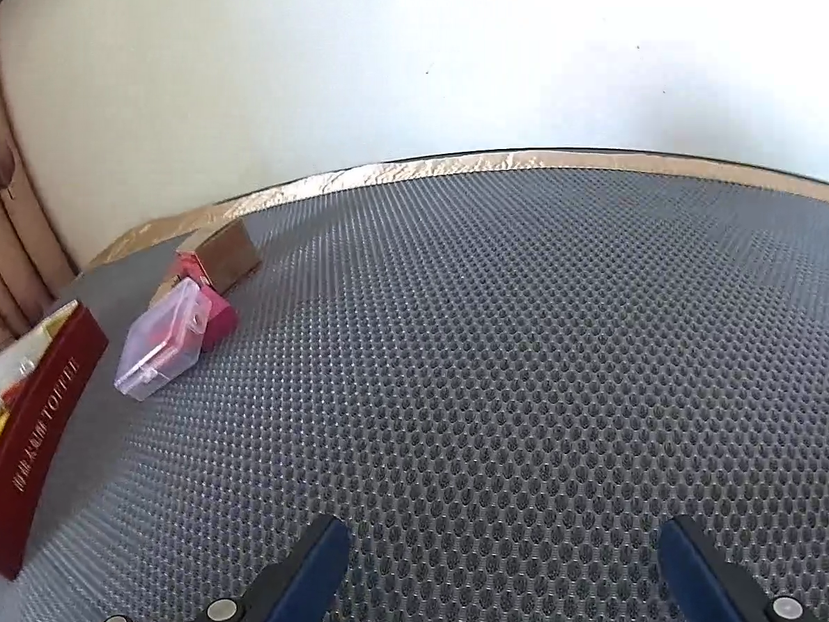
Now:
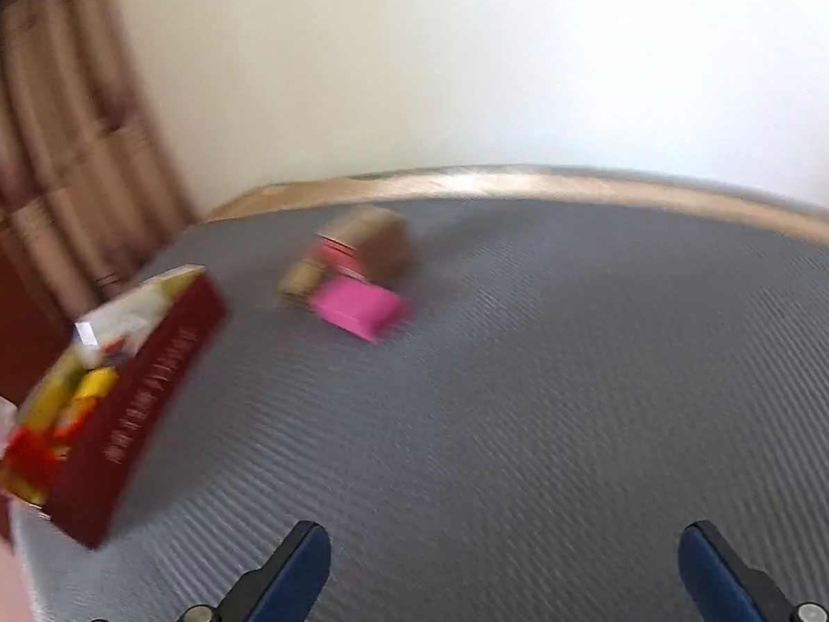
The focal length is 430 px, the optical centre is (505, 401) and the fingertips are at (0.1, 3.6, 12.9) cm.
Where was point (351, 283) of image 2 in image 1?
[208, 292]
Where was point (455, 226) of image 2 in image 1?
[298, 224]
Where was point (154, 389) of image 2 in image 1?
[47, 419]
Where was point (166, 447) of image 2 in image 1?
[63, 470]
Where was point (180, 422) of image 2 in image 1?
[73, 445]
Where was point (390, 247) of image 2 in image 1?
[239, 250]
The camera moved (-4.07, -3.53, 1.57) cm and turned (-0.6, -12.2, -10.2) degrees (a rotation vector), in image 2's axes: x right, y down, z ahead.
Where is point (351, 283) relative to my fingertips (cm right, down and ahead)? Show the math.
Same point in image 1: (208, 292)
Lens distortion: too large to triangulate
Estimated depth ≈ 25.5 cm
Right of the camera ≈ -9.8 cm
Down from the camera ≈ -7.6 cm
From the fingertips = (right, down, depth) - fingertips = (-9.8, -7.6, 25.5) - (0.1, 3.6, 12.9) = (-9.9, -11.2, 12.6) cm
Would closing now pinch that exact spot? no
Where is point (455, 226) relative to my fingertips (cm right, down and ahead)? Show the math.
Same point in image 1: (298, 224)
Lens distortion: too large to triangulate
Estimated depth ≈ 31.9 cm
Right of the camera ≈ -4.0 cm
Down from the camera ≈ -13.9 cm
From the fingertips = (right, down, depth) - fingertips = (-4.0, -13.9, 31.9) - (0.1, 3.6, 12.9) = (-4.1, -17.5, 19.0) cm
Would closing now pinch that exact spot? no
